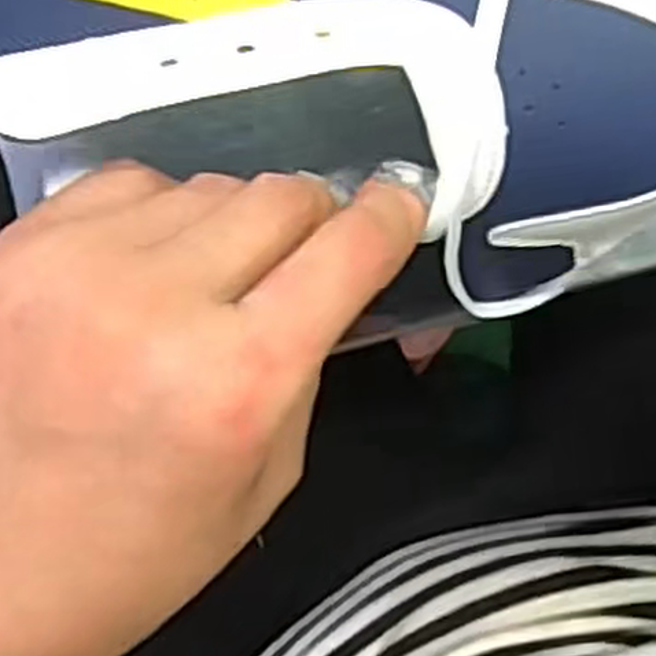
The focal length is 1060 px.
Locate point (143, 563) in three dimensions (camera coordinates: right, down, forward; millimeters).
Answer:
(-37, 46, 219)

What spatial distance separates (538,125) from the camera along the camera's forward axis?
0.804ft

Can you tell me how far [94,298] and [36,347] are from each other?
1.6cm

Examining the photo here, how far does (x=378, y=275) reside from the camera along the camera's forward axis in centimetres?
22.1

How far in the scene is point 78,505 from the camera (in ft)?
0.70

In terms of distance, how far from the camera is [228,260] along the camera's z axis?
21.6cm

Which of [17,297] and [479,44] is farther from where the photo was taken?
[479,44]

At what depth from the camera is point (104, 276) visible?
0.21 metres

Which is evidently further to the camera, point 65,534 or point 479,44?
point 479,44

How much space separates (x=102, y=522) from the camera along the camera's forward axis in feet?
0.70

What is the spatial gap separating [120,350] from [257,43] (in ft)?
0.26

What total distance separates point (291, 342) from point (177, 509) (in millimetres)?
39

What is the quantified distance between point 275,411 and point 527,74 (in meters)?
0.10

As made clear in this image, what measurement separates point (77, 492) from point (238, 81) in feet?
0.31

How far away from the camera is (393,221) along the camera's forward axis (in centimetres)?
22.8

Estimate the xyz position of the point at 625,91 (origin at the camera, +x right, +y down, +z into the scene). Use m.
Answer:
(0.070, -0.055, 0.242)

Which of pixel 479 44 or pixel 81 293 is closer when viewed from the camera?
pixel 81 293

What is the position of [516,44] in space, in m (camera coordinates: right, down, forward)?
(0.044, -0.065, 0.238)

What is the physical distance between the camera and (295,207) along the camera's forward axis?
23.1 cm

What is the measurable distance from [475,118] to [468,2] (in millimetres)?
27

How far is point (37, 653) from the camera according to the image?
22.3 cm
